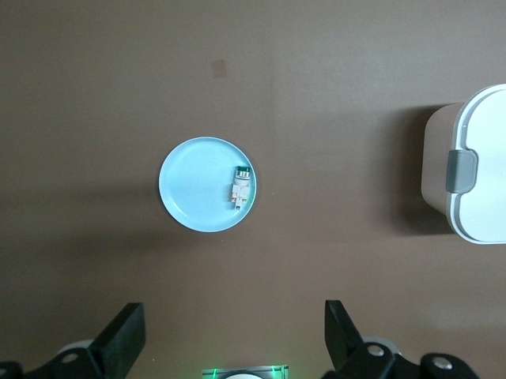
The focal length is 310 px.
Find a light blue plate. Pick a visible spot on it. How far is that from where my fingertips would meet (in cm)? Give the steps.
Where the fingertips would meet: at (236, 308), depth ≈ 16.4 cm
Light blue plate: at (198, 171), depth ≈ 59.1 cm
Forward = object depth - fingertip depth = 59.1 - 16.4 = 42.7 cm
Right of the fingertips ≈ -10.1 cm
Down from the fingertips ≈ -10.3 cm
Total distance = √(forward² + right² + down²) = √(42.7² + (-10.1)² + (-10.3)²) = 45.1 cm
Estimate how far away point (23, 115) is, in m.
0.566
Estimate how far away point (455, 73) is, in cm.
56.1
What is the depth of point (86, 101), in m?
0.563
